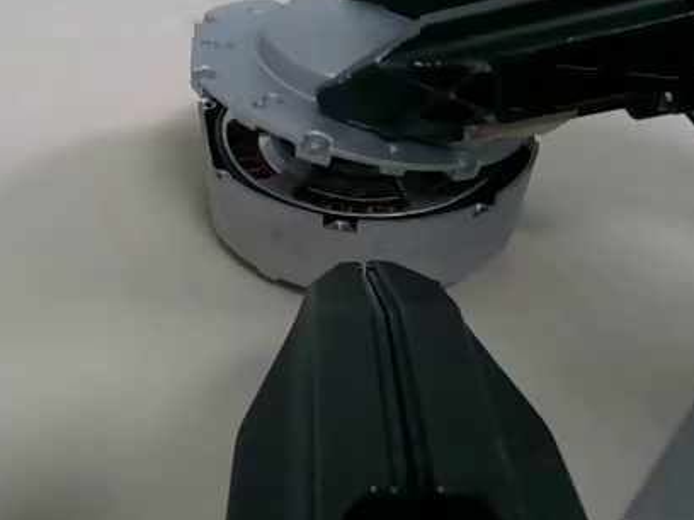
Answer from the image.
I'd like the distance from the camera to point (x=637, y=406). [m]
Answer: 0.154 m
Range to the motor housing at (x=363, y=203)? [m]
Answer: 0.153 m
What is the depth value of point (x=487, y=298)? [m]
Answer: 0.172 m
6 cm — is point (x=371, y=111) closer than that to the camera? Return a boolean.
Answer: false
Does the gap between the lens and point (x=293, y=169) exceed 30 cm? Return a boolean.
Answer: false
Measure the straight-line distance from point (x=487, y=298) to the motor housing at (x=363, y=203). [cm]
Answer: 4.3 cm
